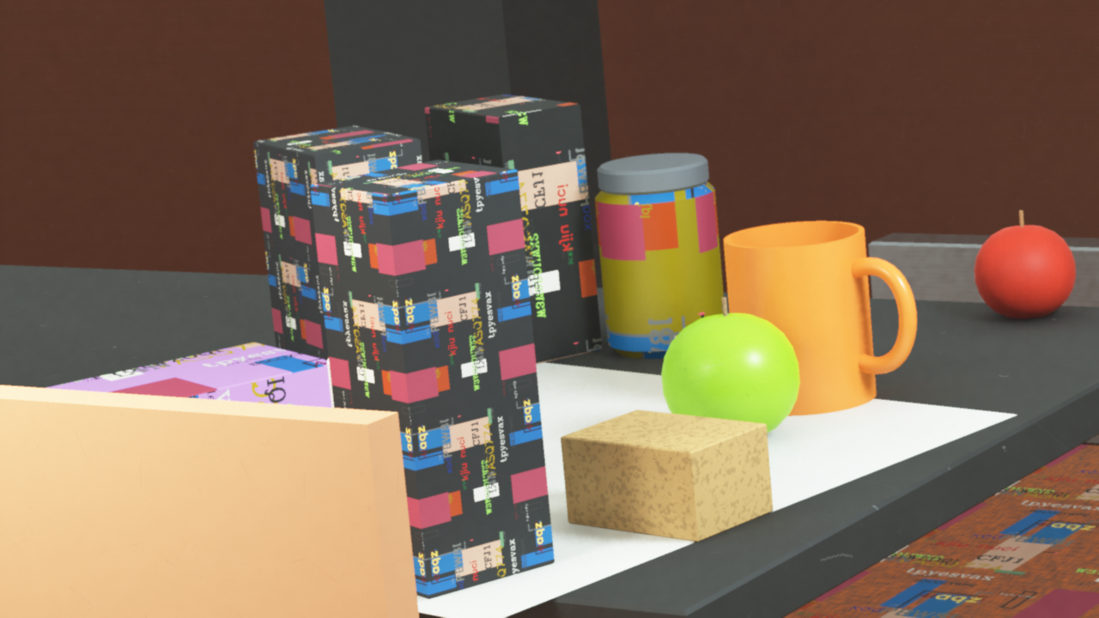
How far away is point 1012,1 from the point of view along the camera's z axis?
4.630m

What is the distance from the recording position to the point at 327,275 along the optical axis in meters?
1.528

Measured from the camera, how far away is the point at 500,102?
6.675 feet

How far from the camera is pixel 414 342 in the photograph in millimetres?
1487

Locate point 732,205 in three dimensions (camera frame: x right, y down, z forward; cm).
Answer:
(28.7, -16.2, 497.7)

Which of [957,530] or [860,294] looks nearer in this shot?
[860,294]

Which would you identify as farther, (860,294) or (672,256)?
(672,256)

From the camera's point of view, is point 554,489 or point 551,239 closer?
point 554,489

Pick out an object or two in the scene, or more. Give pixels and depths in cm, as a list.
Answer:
- jar (657,250): 196.7 cm

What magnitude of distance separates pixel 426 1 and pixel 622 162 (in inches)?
52.94

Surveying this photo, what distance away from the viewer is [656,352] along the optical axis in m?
1.981

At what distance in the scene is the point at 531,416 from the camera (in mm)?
1532

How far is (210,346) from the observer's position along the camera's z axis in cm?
215.5

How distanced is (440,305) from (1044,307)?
60.7 cm

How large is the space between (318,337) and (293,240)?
6.1 centimetres

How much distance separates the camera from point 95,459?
52.00 inches

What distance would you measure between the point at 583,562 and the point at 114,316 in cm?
82.6

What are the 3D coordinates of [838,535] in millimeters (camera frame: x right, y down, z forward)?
(143, 112, 1568)
